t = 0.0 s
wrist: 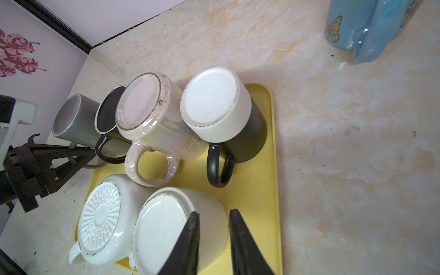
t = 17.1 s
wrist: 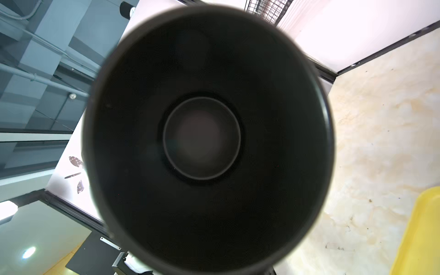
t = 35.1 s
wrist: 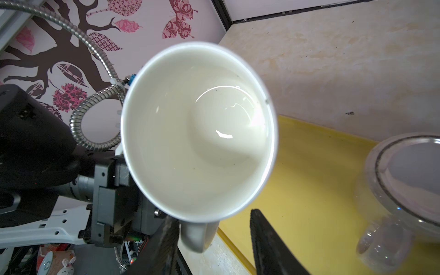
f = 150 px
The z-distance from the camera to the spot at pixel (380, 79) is 282 mm.
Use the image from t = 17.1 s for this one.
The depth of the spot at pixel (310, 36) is 595 mm.
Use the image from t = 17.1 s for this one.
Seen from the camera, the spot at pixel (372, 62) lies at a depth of 490 mm.
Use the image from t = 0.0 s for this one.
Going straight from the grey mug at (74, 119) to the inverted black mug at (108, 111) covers 58 mm.
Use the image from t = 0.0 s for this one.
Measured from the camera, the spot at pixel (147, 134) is 167 mm away.
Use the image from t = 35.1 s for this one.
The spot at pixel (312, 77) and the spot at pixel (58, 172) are 463 mm apart.
